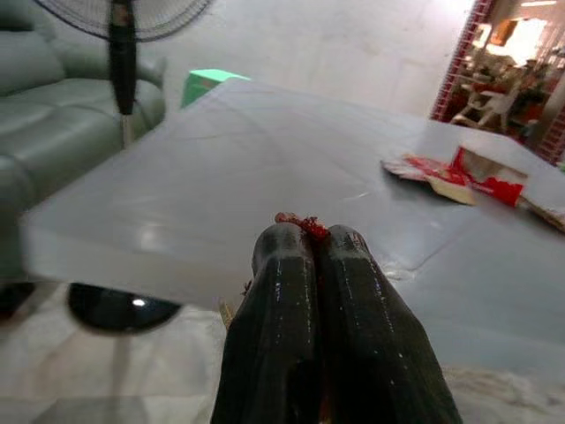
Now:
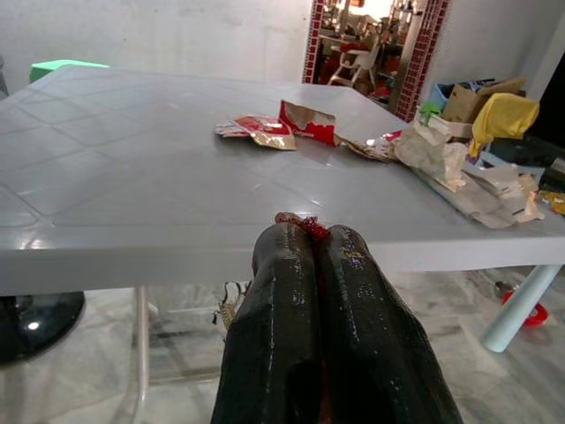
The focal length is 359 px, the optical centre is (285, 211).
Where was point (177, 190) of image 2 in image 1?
[360, 229]
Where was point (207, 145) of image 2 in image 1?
[377, 181]
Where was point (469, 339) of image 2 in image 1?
out of view
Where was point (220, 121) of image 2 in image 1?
[383, 156]
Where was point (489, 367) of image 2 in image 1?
out of view
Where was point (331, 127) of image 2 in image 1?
[519, 187]
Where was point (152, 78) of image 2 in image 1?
[305, 98]
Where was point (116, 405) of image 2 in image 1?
[202, 405]
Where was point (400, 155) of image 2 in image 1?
out of view
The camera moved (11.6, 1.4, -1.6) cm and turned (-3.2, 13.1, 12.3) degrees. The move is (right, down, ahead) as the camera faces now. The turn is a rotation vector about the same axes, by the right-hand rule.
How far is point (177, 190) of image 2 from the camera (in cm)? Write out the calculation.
Match in image 1: (360, 229)
Lens distortion: small
Without the rotation = (360, 229) rotated by (3.2, -13.1, -12.3) degrees = (277, 201)
Disparity in x = 277 - 177 = 100 px
Pixels from centre = 277 - 285 = -8 px
Depth = (focal length * move right - pixels from centre * move ahead) / disparity = (359 * 11.6 - (-8) * (-1.6)) / 100 = (4164.4 - 12.8) / 100 = 4151.6 / 100 = 41.5 cm
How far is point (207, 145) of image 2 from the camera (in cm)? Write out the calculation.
Match in image 1: (377, 181)
Lens distortion: small
Without the rotation = (377, 181) rotated by (3.2, -13.1, -12.3) degrees = (284, 152)
Disparity in x = 284 - 207 = 77 px
Pixels from centre = 284 - 285 = -1 px
Depth = (focal length * move right - pixels from centre * move ahead) / disparity = (359 * 11.6 - (-1) * (-1.6)) / 77 = (4164.4 - 1.6) / 77 = 4162.8 / 77 = 54.1 cm
